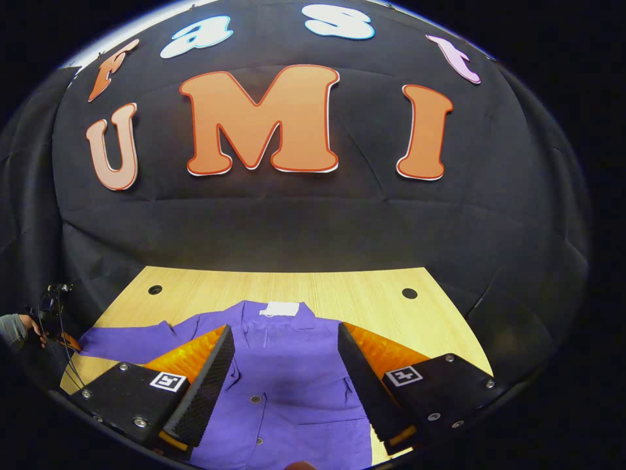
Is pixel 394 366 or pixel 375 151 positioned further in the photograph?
pixel 375 151

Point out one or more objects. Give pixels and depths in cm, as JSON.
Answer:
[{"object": "purple ribbed button-up garment", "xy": [283, 385], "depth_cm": 29.9}, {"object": "light wooden counter", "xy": [355, 294], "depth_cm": 61.5}]

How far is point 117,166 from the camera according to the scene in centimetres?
37.6

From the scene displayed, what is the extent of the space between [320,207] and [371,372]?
48.1 centimetres

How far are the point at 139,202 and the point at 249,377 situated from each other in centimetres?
60.5

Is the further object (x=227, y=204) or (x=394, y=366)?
(x=227, y=204)

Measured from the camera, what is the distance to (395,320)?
504mm

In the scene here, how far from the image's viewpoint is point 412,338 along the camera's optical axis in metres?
0.436

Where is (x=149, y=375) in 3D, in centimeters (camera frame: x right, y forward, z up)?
(-6.9, 5.1, -7.3)

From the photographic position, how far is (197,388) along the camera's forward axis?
0.058 metres

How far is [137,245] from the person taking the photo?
55.1cm

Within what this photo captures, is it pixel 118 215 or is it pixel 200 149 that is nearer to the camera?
pixel 200 149

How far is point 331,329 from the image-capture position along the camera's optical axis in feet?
1.519

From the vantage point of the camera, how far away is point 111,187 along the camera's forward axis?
0.407m

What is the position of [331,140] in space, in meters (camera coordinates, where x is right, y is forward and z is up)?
(0.048, 0.423, 0.236)

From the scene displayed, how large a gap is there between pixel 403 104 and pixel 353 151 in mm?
199

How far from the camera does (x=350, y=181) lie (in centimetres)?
49.3

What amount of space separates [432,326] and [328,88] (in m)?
0.708
